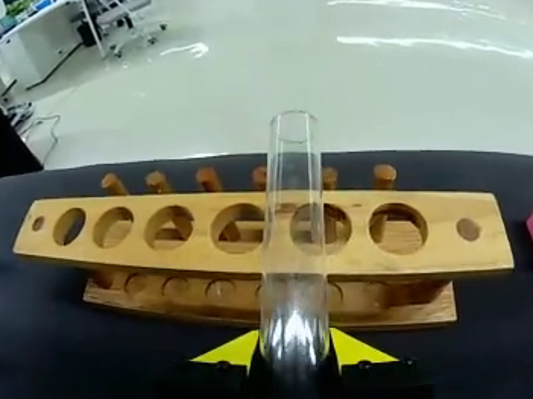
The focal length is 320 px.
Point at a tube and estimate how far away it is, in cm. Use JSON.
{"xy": [295, 322], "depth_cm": 9.1}
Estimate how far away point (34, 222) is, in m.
0.13
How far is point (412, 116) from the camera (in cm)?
152.6
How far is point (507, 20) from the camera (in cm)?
240.0
